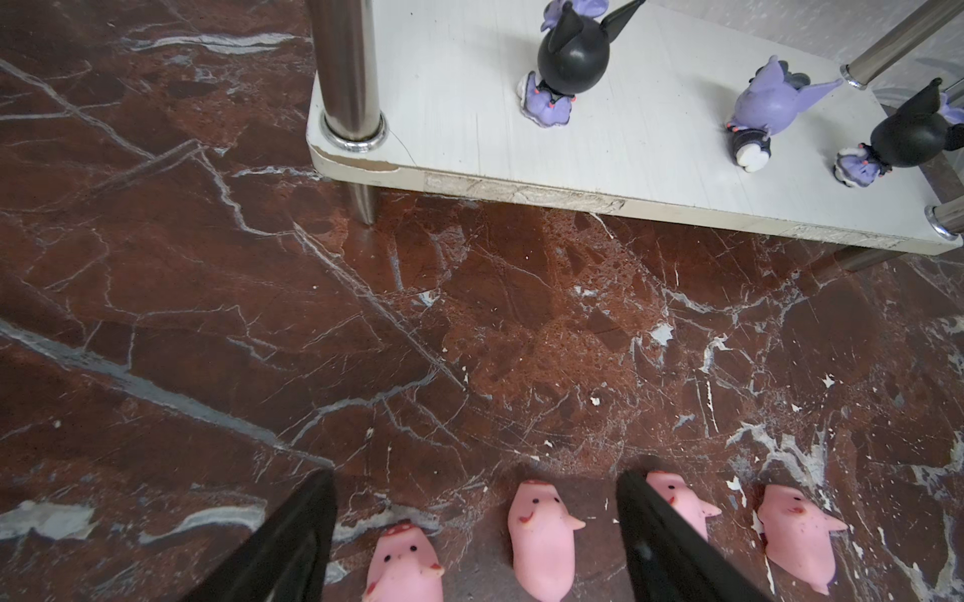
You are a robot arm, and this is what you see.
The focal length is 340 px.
Relative to the gripper, is the chrome post at pixel (x=353, y=124) on the left? Return JSON. Answer: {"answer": true}
Exercise: find the lateral displacement from the fingertips to the black-and-lilac figurine at pixel (x=781, y=93). (in cm) No need to be exact. Return JSON. Count right as positive. Answer: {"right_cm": 19}
Check the wrist cam and decide if the hand goes up or down to aim at the black-and-lilac figurine at pixel (x=781, y=93). Return JSON. Answer: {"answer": "up"}
How far ahead along the tool axis is the black-and-lilac figurine at pixel (x=781, y=93) from the TCP? (in cm) No need to be exact. Return JSON. Answer: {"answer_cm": 18}
What's the approach distance from the fingertips to the chrome post at pixel (x=353, y=124)? (in cm) No need to be exact. Return JSON. Answer: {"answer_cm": 10}
